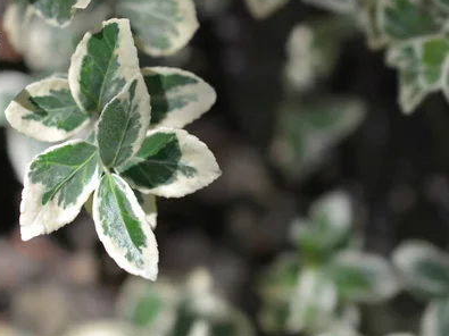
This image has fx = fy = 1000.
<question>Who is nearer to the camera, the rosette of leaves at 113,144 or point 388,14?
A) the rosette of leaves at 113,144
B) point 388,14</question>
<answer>A) the rosette of leaves at 113,144</answer>
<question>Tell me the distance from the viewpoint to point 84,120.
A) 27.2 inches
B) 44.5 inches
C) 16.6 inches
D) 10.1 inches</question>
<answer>D) 10.1 inches</answer>
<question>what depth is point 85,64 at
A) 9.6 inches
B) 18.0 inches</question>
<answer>A) 9.6 inches</answer>
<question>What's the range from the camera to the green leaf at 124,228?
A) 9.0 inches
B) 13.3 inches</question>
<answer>A) 9.0 inches</answer>
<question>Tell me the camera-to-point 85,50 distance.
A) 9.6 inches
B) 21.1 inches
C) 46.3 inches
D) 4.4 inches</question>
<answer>A) 9.6 inches</answer>
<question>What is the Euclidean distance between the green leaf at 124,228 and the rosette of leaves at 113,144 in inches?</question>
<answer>0.8 inches</answer>
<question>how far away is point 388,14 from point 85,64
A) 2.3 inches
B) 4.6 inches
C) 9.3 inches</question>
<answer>B) 4.6 inches</answer>
